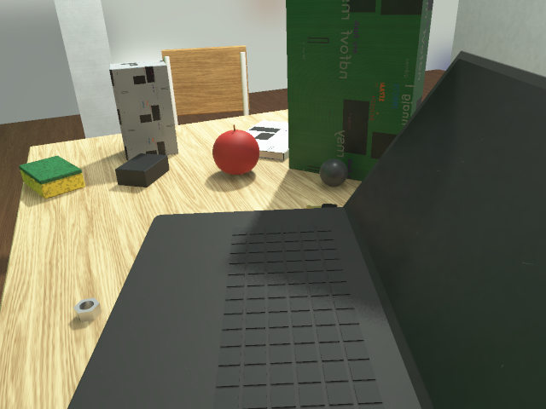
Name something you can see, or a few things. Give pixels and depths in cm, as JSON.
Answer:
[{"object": "ball", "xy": [333, 172], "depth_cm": 60.8}, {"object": "laptop", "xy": [357, 279], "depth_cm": 41.3}]

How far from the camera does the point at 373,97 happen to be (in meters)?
0.587

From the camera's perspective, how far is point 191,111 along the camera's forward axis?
232.6cm

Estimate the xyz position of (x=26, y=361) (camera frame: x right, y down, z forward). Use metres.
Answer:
(-0.195, 0.125, 0.350)

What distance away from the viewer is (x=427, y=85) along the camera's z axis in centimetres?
523.0

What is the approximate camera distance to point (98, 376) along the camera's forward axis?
12.56 inches

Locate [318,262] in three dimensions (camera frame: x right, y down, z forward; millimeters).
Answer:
(45, 58, 438)

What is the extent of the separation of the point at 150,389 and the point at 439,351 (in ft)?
0.653

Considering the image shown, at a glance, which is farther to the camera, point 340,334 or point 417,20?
point 417,20

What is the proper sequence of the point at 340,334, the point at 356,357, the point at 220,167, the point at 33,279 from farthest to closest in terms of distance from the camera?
the point at 220,167 → the point at 33,279 → the point at 340,334 → the point at 356,357

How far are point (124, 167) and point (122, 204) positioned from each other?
0.080 meters

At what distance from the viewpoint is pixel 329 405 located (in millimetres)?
290

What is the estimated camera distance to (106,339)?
35.2 centimetres

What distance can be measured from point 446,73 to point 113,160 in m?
0.547

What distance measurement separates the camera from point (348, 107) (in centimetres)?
61.1

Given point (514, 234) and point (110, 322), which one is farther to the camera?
point (110, 322)

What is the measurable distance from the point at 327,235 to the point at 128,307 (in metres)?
0.218

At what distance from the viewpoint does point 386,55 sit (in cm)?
55.8
